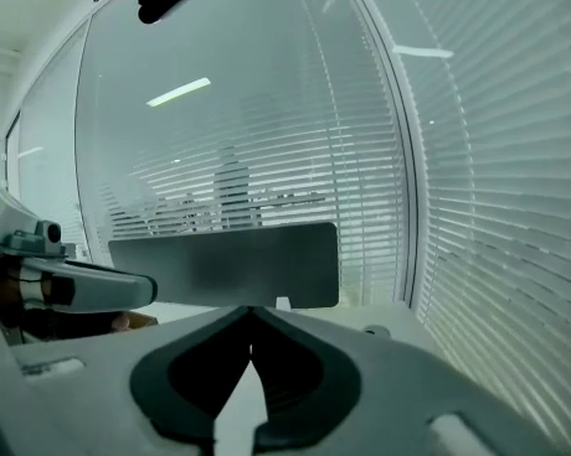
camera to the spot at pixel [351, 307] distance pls around 47.4 centimeters
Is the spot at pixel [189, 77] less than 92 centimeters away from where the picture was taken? yes
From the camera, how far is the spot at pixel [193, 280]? around 50.3 centimeters
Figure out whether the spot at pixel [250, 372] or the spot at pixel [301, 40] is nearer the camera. the spot at pixel [250, 372]
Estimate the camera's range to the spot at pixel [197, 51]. around 39.1 centimeters
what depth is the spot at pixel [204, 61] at around 40.1 centimeters
